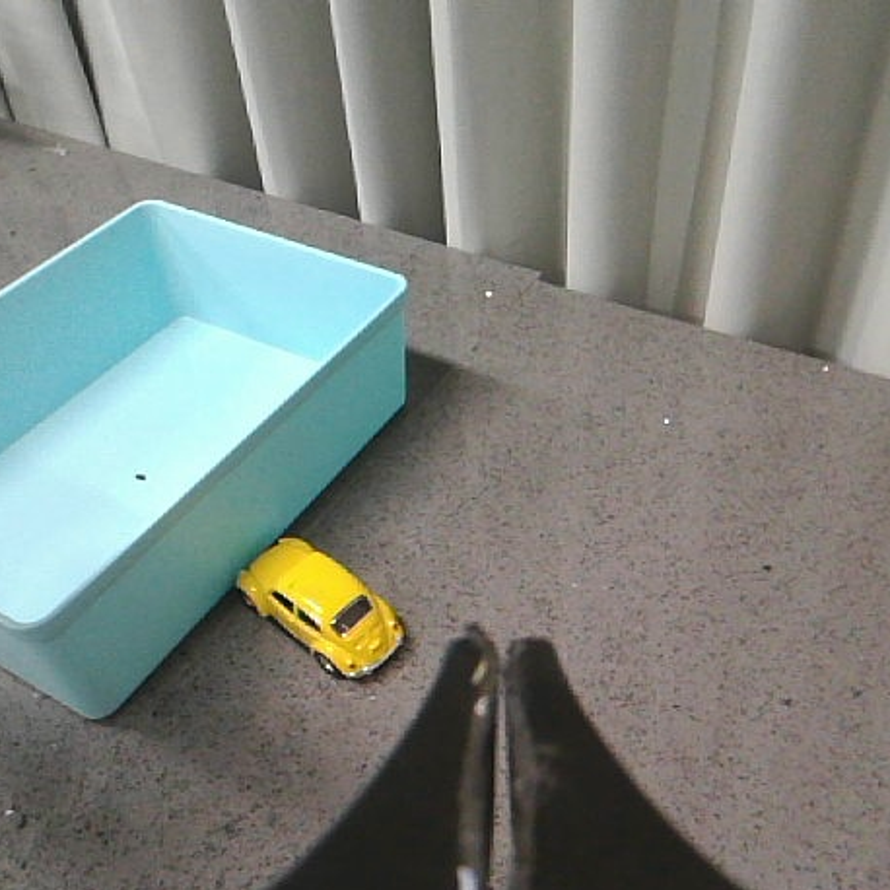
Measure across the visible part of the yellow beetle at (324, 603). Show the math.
Actual span ~ 4.6 cm
Edge pixels: (295, 637), (350, 574)
Span in pixels = sqrt((350 - 295)**2 + (637 - 574)**2) = 84 px
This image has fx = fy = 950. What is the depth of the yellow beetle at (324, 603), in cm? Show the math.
Depth = focal length * actual span / span in pixels = 950 * 4.6 / 84 = 52.0 cm
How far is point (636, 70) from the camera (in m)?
0.650
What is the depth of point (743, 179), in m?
0.656
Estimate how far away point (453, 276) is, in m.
0.808
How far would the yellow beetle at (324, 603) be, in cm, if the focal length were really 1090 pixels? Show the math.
Depth = focal length * actual span / span in pixels = 1090 * 4.6 / 84 = 59.7 cm
